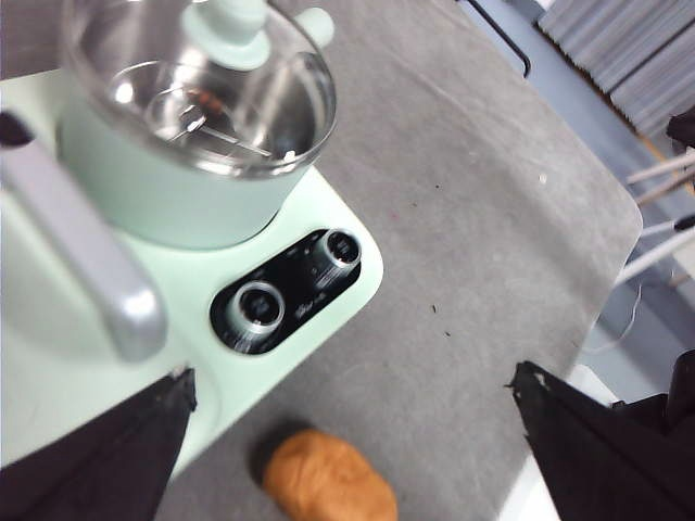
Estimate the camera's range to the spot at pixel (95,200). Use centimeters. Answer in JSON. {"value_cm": 29.7}
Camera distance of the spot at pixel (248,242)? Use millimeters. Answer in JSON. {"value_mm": 349}
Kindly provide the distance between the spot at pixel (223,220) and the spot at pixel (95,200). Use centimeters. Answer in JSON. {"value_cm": 7.6}
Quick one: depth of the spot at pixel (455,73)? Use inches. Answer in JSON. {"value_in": 28.4}
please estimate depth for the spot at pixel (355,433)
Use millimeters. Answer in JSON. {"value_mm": 381}
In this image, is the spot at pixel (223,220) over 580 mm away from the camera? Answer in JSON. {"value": false}
